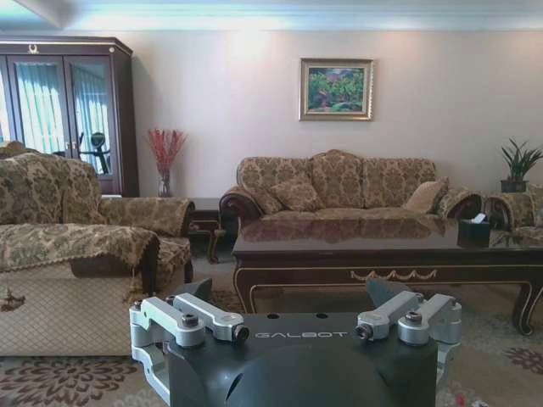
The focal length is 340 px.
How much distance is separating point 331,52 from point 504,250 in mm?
2694

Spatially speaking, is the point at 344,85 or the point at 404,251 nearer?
the point at 404,251

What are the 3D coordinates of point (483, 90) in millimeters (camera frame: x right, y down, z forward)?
(2304, -1292, 3611)

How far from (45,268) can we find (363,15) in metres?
3.632

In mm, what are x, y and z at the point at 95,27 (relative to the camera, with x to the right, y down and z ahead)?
(-1861, -1905, 3479)

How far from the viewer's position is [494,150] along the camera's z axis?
370.6 centimetres

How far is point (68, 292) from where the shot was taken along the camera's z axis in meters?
1.533

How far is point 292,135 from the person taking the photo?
367.2 centimetres

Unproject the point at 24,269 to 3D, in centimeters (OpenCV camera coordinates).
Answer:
(-100.8, 24.8, 134.4)

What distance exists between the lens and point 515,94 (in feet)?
11.875

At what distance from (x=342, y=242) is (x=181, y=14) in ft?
10.041

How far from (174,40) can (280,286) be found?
3005 mm

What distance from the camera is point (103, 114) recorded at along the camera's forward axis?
325.7 centimetres

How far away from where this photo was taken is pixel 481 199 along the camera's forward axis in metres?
2.828

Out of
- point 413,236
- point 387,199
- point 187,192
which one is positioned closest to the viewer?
point 413,236

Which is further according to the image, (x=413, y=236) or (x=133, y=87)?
(x=133, y=87)

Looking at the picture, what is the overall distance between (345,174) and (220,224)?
4.612 ft

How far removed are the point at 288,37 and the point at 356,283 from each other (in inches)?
111.72

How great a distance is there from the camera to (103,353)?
1.544 m

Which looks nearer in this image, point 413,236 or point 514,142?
point 413,236

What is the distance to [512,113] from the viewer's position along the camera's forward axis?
3.648 meters

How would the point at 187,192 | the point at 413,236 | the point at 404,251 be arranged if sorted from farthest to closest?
the point at 187,192, the point at 413,236, the point at 404,251

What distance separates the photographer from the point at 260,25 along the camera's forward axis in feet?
11.462
